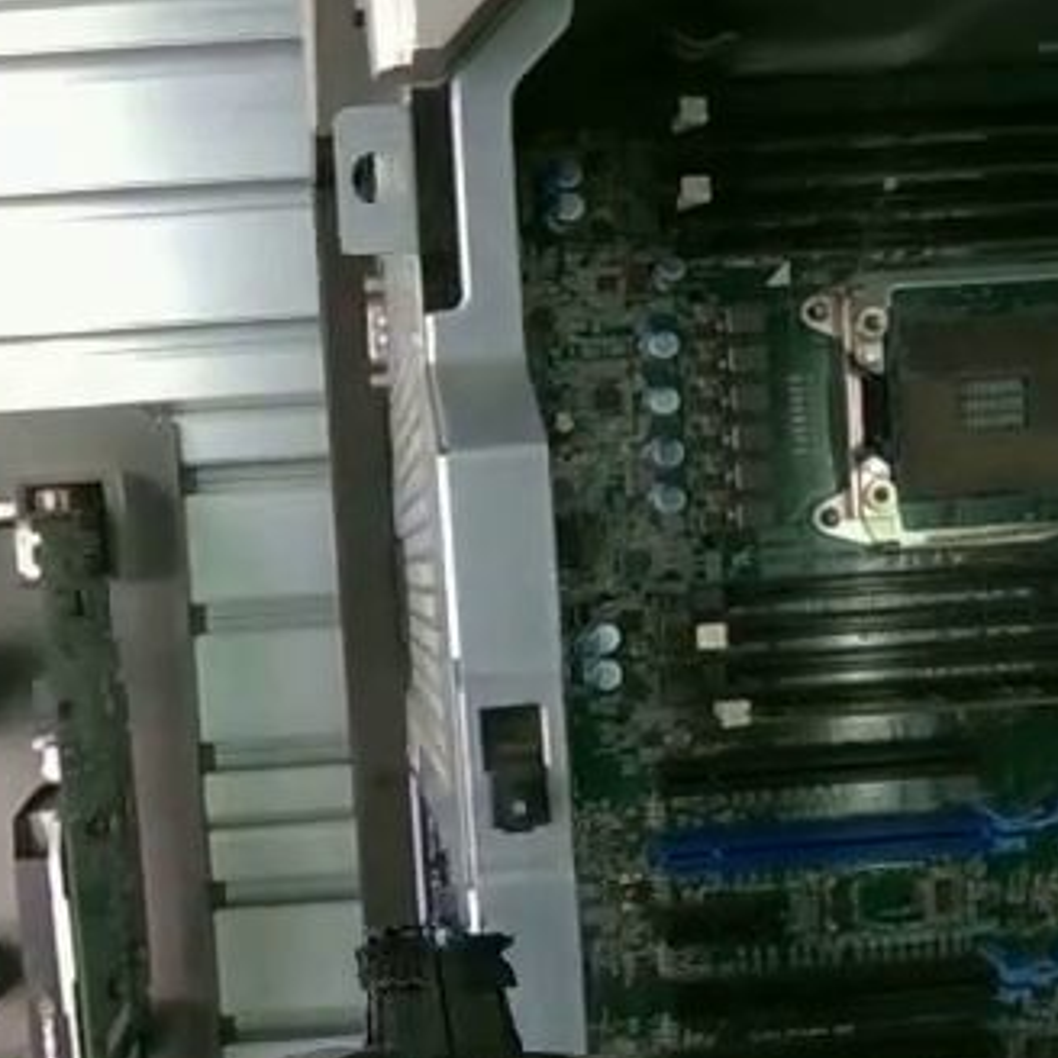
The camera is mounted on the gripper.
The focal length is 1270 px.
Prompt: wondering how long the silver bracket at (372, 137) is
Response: roughly 0.024 m

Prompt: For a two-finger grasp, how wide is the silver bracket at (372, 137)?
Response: roughly 0.013 m

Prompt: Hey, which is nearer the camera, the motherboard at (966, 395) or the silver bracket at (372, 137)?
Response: the silver bracket

